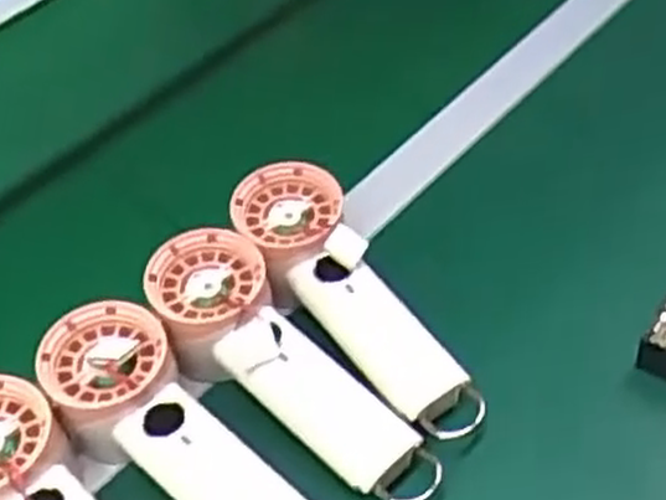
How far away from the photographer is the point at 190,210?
103.8cm

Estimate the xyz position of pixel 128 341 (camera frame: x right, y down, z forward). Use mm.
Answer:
(-105, 47, 505)

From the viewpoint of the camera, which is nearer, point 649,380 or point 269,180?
point 649,380

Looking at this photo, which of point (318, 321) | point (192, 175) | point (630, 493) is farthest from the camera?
point (192, 175)

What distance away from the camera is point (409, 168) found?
65.8 cm

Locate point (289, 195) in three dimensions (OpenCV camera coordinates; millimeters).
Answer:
(-25, -32, 565)

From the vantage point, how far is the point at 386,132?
3.473 ft

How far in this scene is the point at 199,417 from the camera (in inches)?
19.14

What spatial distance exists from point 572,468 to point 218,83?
0.54 m

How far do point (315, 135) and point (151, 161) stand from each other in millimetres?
170

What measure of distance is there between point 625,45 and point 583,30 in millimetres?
51

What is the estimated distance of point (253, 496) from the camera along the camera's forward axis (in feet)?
1.50

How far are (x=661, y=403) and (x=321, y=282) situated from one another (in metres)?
0.19

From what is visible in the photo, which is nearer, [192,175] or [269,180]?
[269,180]

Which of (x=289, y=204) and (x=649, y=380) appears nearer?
(x=649, y=380)

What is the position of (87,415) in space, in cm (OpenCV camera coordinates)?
(-11.8, 8.0, 47.6)

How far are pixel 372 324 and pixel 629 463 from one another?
0.15 meters

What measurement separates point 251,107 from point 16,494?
561 millimetres

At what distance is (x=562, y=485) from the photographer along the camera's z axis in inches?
18.63

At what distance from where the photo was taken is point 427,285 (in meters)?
0.57

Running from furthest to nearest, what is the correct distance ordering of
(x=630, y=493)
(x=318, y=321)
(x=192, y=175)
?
(x=192, y=175)
(x=318, y=321)
(x=630, y=493)

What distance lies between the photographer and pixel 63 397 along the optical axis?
1.590 feet

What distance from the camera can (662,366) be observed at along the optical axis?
48.5cm
